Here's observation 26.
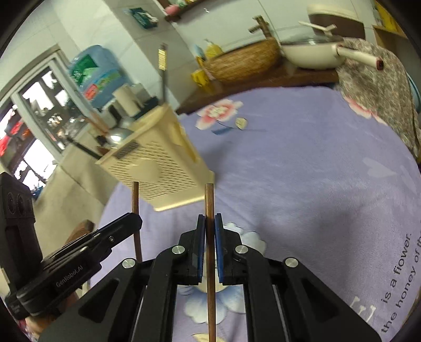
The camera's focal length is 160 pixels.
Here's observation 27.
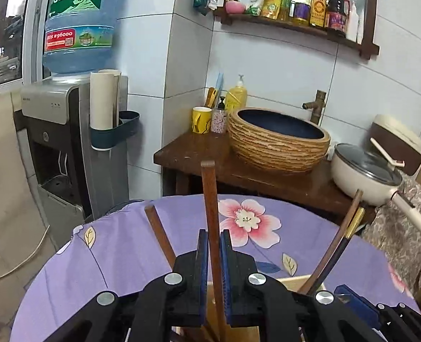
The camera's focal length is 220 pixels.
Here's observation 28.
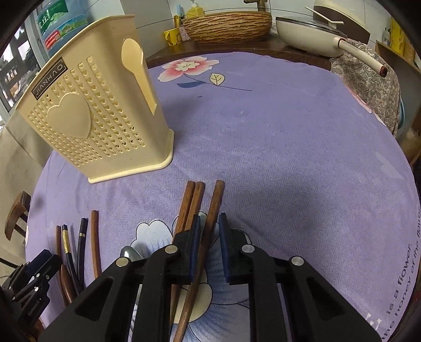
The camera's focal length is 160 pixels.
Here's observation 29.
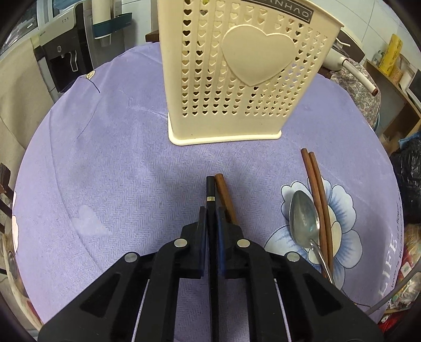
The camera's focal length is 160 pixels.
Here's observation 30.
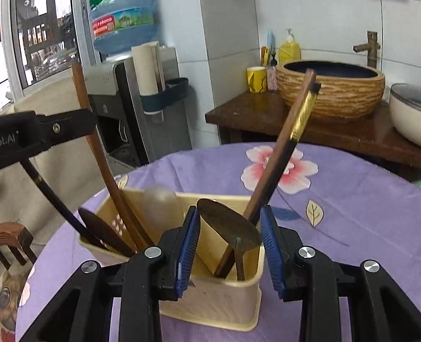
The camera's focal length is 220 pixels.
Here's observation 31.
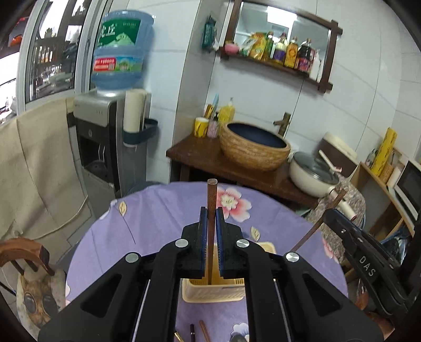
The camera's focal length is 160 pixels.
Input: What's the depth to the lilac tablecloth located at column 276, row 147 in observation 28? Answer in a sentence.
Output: It's about 15.7 centimeters away.
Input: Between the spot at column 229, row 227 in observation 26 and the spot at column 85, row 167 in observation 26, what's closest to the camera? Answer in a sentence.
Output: The spot at column 229, row 227 in observation 26 is in front.
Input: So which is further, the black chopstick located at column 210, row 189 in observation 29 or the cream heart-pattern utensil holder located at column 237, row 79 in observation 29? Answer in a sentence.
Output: The black chopstick sits farther back.
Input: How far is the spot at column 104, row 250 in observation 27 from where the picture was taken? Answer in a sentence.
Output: I'd say 35.4 centimeters.
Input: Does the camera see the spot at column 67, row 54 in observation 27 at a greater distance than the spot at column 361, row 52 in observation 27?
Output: No
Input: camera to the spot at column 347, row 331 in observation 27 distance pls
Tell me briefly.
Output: Maybe 4.5 centimeters.
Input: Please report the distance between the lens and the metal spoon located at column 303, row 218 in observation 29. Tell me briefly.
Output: 11.9 centimeters from the camera.
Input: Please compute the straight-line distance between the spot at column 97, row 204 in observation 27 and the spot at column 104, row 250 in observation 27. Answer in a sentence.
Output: It's about 45.9 centimeters.
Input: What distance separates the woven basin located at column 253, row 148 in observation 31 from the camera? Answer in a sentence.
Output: It's 67.2 centimeters away.
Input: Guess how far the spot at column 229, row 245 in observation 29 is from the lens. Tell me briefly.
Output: Depth: 7.4 centimeters.
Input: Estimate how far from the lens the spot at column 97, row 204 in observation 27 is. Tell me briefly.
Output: About 74.9 centimeters.
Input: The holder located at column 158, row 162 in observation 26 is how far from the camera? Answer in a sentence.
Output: It's about 21.7 centimeters away.
